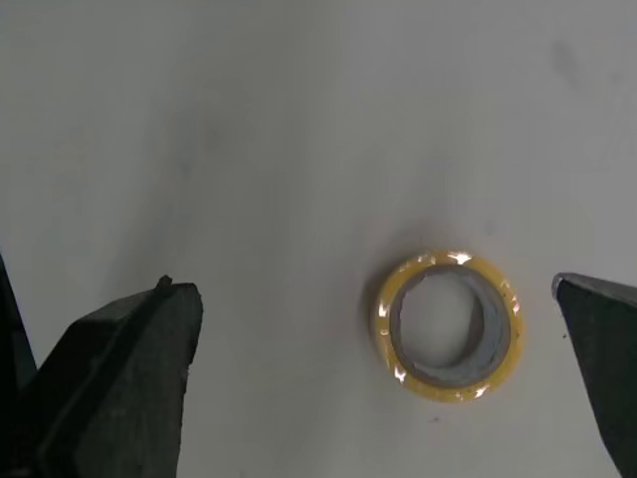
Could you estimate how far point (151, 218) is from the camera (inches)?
6.6 in
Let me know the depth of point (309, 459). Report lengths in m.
0.157 m
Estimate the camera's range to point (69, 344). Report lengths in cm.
6.8 cm
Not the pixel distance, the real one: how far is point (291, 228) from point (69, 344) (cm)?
10.3 cm
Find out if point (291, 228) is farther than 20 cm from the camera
no
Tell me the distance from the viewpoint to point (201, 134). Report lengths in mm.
168 mm
